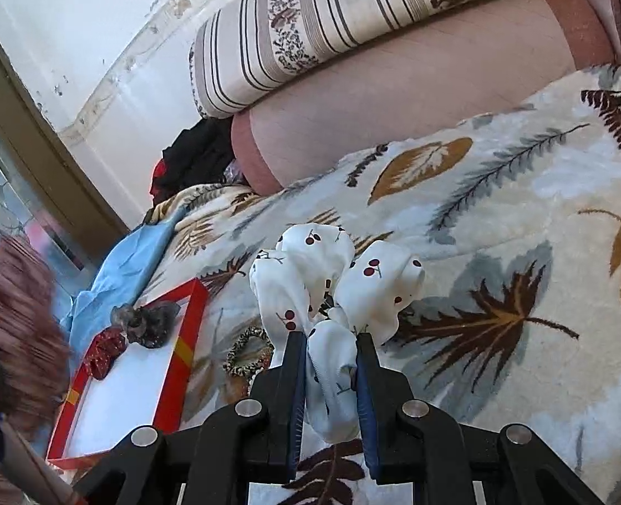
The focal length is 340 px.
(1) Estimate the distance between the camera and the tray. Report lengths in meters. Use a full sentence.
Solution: The tray appears at a camera distance of 0.395 m.
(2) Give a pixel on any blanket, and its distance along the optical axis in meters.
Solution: [526, 259], 0.227 m
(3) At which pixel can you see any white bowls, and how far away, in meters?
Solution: I don't see the white bowls anywhere in the frame.
